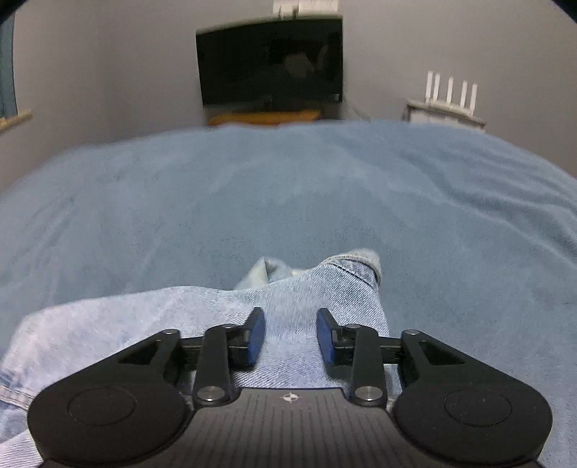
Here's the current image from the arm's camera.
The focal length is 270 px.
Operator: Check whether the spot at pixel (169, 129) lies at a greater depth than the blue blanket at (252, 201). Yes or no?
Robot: Yes.
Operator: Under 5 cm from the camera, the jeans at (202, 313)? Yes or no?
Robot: No.
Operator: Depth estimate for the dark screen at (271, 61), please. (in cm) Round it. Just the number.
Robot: 99
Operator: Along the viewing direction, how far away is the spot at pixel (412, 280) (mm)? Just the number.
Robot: 155
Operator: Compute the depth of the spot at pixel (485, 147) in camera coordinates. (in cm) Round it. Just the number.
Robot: 28
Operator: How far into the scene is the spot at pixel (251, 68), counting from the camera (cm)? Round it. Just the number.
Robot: 103
